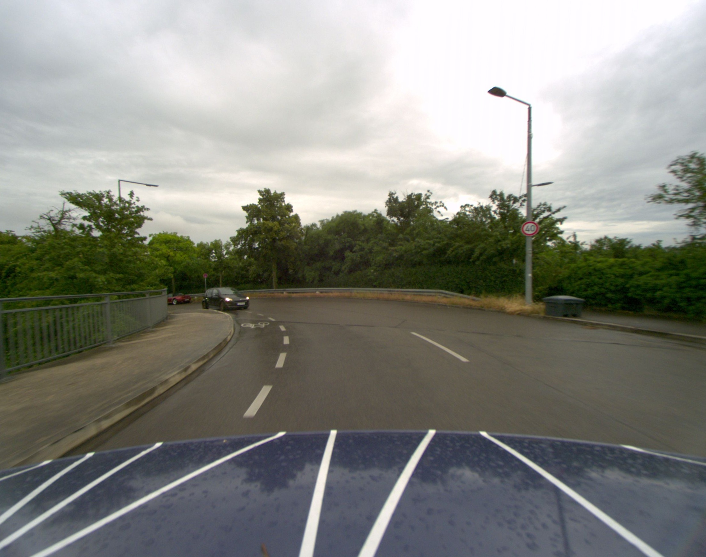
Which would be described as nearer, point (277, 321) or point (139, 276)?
point (277, 321)

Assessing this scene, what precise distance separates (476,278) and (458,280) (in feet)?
4.30

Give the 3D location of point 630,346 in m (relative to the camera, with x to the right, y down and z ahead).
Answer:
(6.77, 1.66, 7.57)

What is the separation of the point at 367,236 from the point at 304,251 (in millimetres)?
6293

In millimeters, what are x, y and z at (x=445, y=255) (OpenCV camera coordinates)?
(5977, -1490, 19573)

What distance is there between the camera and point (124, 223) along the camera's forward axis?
38.4 ft

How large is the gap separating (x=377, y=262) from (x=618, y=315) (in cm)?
1460

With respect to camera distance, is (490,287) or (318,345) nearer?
(318,345)

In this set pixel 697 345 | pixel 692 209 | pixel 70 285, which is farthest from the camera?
pixel 70 285

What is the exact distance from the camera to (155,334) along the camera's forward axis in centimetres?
852

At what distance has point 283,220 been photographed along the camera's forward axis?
27.8 m

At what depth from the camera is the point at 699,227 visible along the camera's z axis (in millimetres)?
9904

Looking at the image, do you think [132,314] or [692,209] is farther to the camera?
[692,209]

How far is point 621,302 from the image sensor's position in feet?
38.9

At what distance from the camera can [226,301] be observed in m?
16.6

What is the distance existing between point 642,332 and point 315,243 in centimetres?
2270

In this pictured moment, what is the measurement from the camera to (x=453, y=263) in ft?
64.6

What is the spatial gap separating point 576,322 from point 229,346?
1115cm

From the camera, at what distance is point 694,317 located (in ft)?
31.0

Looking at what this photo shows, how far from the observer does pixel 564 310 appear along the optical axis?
34.1ft

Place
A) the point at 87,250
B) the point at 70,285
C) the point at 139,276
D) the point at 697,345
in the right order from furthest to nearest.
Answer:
the point at 139,276 > the point at 87,250 > the point at 70,285 > the point at 697,345

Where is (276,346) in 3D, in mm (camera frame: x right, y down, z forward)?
(-2007, 1781, 7439)

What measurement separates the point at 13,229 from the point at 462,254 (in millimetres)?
62415
